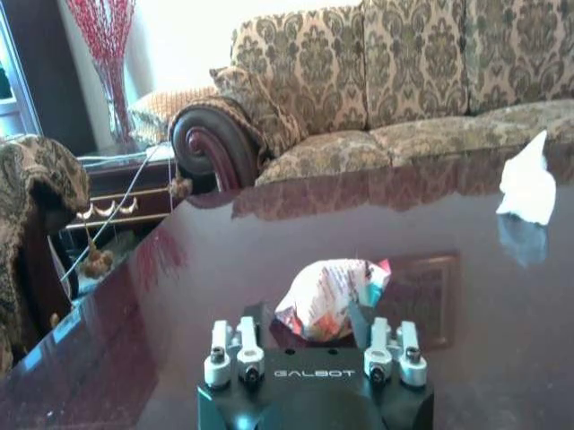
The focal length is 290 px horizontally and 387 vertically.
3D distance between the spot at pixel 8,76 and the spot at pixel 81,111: 0.40 meters
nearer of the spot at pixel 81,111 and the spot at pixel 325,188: the spot at pixel 325,188
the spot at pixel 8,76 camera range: 1.62 meters
